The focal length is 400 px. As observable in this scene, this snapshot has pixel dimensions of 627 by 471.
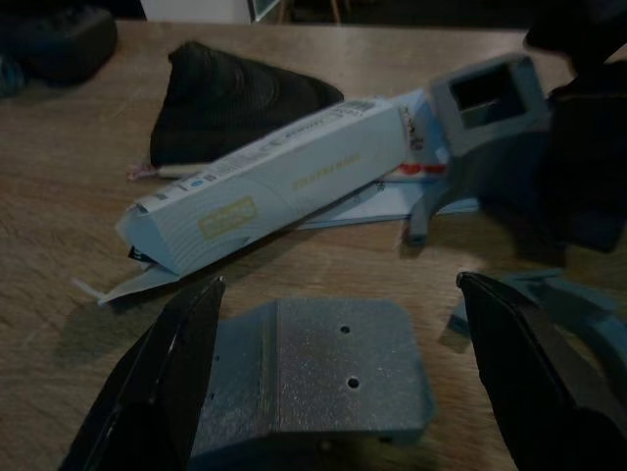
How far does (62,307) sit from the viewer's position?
162 mm

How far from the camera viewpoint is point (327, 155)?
0.545 feet

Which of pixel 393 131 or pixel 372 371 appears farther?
pixel 393 131

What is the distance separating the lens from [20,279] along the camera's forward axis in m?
0.174

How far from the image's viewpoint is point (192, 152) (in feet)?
0.704

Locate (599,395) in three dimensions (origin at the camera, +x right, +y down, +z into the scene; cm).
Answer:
(4.6, 2.6, 6.4)

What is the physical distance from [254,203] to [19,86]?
263 millimetres

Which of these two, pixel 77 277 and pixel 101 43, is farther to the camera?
pixel 101 43

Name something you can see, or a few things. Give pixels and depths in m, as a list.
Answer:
- carton [275, 191]: 0.155 m

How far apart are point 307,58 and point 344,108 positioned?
0.512ft

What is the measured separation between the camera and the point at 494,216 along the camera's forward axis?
0.582ft

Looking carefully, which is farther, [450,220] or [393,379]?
[450,220]

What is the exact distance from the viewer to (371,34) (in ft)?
1.116

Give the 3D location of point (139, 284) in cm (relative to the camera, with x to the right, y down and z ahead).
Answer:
(-6.2, 1.9, 14.3)

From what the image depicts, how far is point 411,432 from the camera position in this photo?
0.349 ft

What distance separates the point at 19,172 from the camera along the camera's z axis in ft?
0.762

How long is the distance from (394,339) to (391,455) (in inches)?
1.31

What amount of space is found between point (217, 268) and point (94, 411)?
0.348 ft
